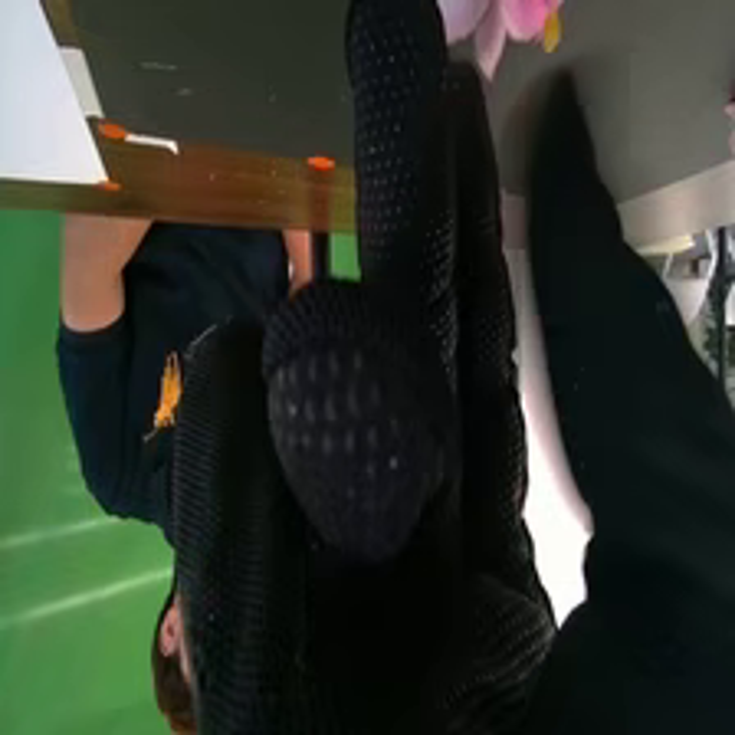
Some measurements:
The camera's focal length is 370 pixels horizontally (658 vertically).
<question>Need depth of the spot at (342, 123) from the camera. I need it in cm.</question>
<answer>Estimated at 22.0 cm.</answer>
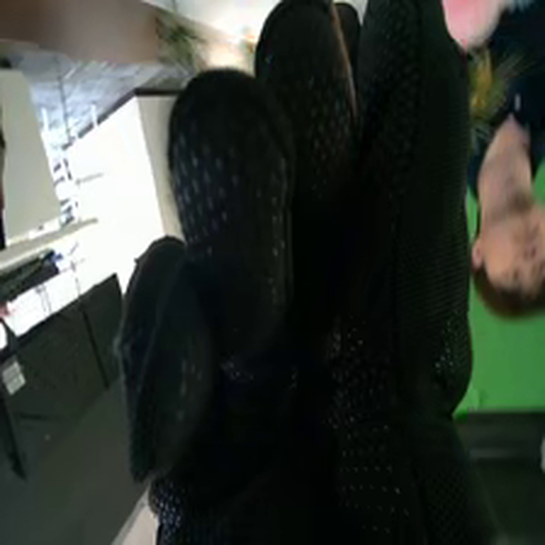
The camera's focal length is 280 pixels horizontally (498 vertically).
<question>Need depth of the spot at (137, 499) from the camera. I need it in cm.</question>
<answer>Estimated at 69.4 cm.</answer>
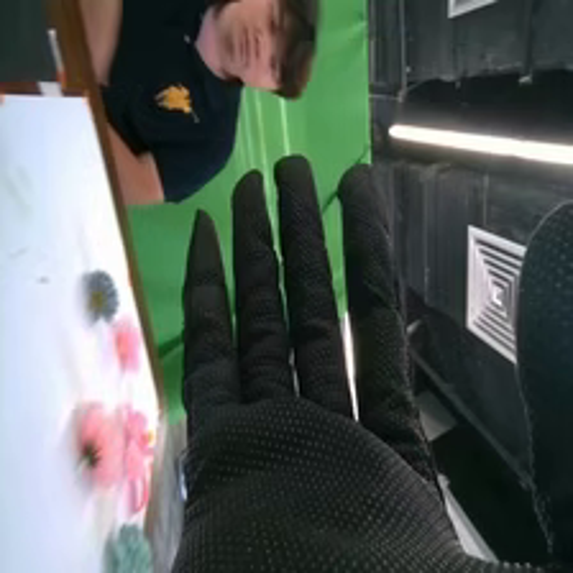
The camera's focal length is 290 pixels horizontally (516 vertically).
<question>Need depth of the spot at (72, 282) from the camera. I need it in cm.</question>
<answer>Estimated at 28.1 cm.</answer>
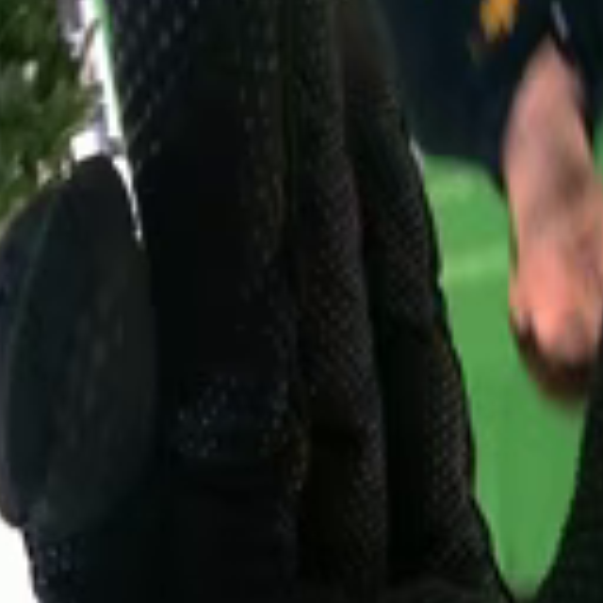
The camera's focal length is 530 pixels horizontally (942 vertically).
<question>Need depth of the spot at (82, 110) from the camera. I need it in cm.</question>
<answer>Estimated at 284.9 cm.</answer>
